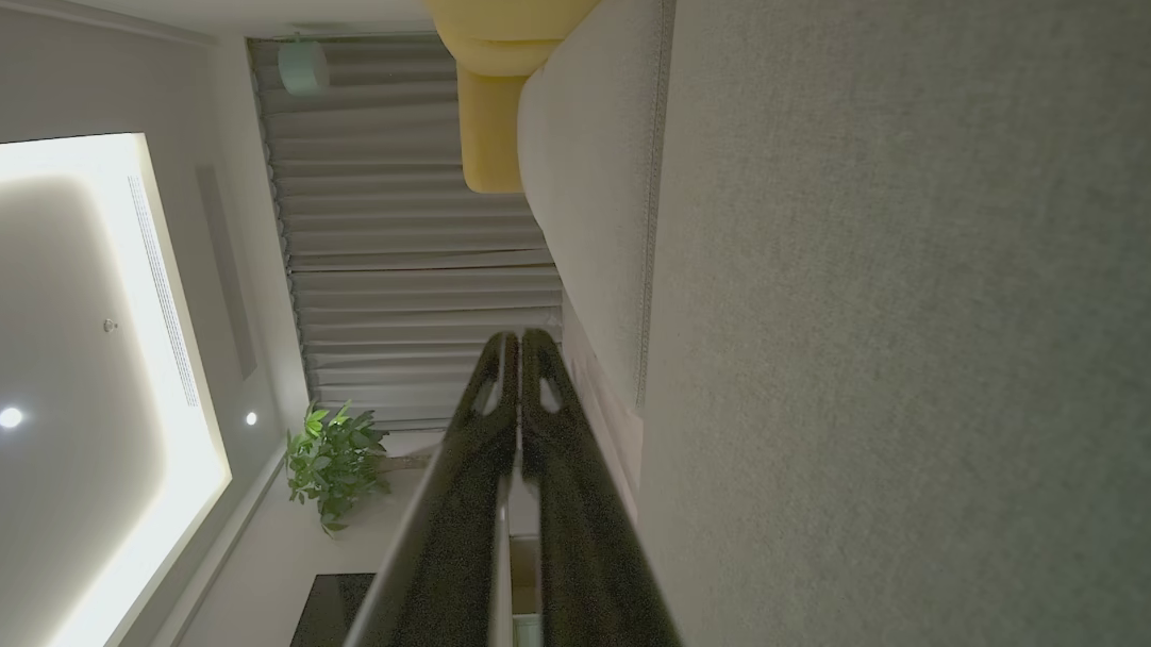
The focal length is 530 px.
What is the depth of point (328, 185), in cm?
370.4
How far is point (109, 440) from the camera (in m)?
2.229
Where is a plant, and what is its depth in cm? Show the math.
Position in the image: (336, 451)
Edges: (291, 497), (376, 429)
Size in pixels = sqrt((376 - 291)^2 + (497 - 429)^2) = 109 px
Physical size: about 68.8 cm
Depth = focal length * physical size / size in pixels = 530 * 68.8 / 109 = 334.5 cm
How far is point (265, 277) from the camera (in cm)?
384.1
